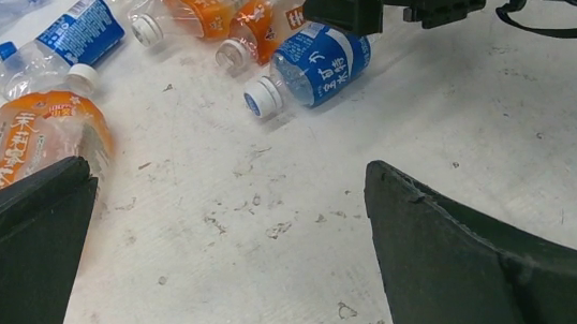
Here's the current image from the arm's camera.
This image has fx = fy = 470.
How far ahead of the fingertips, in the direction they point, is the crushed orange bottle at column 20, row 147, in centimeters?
Around 13.7 cm forward.
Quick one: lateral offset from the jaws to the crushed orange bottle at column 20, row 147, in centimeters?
About 17.9 cm to the left.
